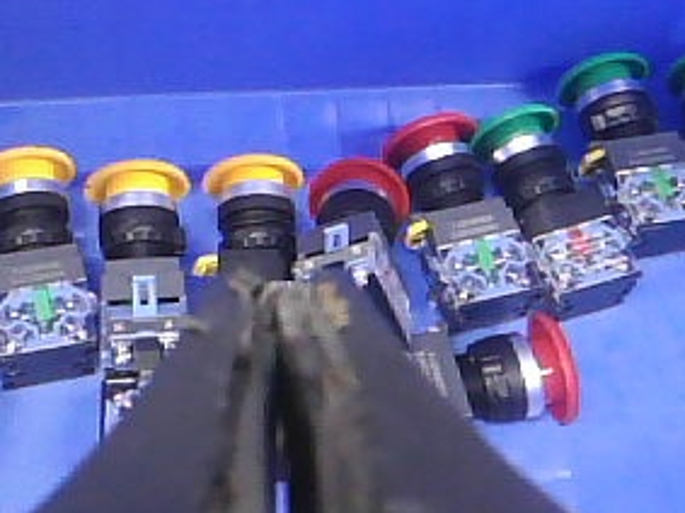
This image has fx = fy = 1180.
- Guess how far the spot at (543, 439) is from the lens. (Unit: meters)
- 0.430 meters
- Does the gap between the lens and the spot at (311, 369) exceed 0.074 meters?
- Yes
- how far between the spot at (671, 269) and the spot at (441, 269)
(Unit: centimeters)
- 9.9 centimeters
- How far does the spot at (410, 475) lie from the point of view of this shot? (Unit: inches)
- 3.2 inches
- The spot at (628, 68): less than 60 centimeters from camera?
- Yes
